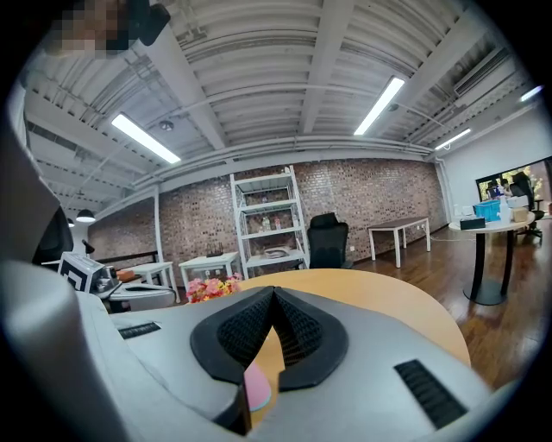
Which sits closer to the camera, the point at (203, 158) or the point at (378, 222), in this frame?
point at (203, 158)

Based on this photo, what's the distance between the point at (320, 128) and the point at (378, 222), in centimeters? Just the number.
270

Camera-to-point at (203, 175) range, in centimeters? Just the number.
285

what is distance of the point at (222, 218) to the camera
(in centimeters) Just the number.
278

Let me know whether the point at (320, 128) is farther from the camera than 420 cm.
no

